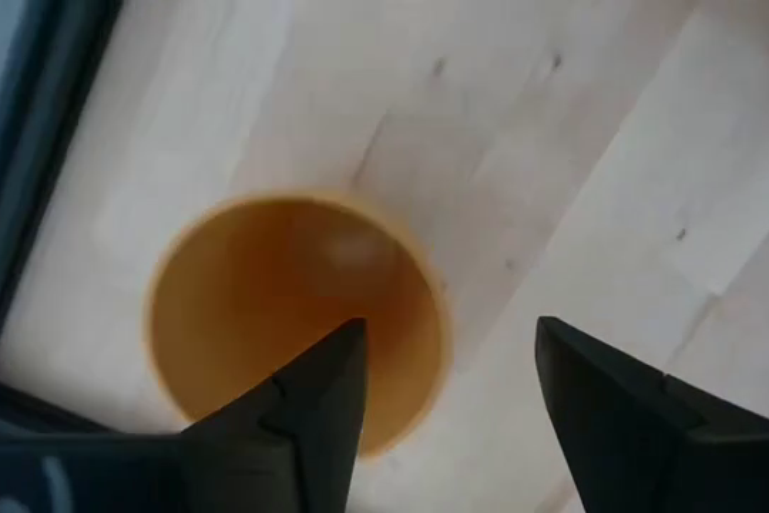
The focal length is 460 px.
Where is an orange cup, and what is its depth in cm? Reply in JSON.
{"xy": [292, 262], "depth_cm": 21.1}
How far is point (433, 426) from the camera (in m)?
0.241
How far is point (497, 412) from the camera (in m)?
0.240
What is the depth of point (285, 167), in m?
0.206
